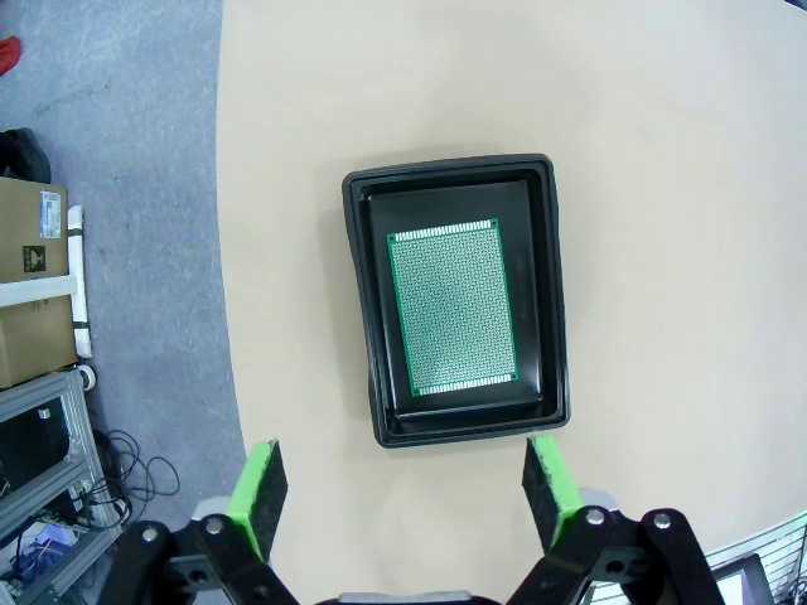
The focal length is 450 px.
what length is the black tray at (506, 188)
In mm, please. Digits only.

192

